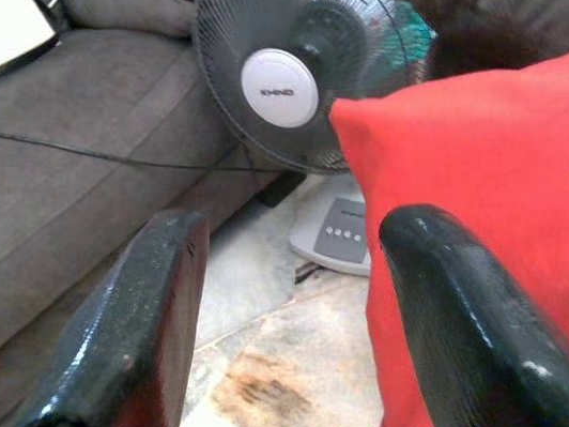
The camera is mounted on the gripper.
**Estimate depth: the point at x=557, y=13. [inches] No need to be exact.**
10

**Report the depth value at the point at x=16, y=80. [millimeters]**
626

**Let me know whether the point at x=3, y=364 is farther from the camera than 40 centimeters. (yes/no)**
yes

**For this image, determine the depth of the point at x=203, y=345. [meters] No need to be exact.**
0.73

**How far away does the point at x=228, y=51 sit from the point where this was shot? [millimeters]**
532

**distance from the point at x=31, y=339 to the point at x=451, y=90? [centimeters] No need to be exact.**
63

